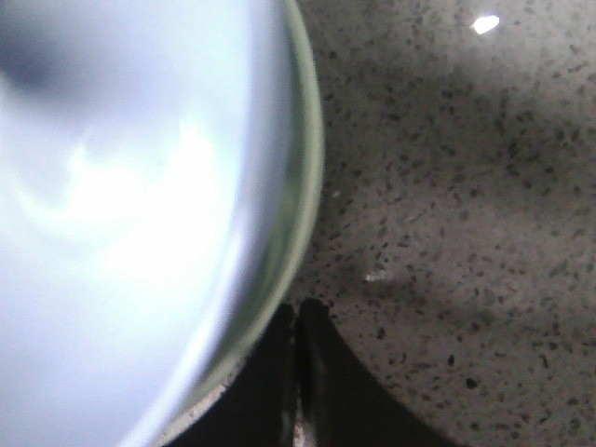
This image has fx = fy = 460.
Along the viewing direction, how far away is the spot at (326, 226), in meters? Around 0.139 m
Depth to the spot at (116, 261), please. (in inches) Around 5.7 in
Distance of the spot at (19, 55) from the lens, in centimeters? Around 14.3 cm
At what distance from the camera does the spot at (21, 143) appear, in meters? Around 0.151 m
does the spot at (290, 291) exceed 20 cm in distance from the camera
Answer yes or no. No
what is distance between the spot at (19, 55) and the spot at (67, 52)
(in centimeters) Around 1.5 cm
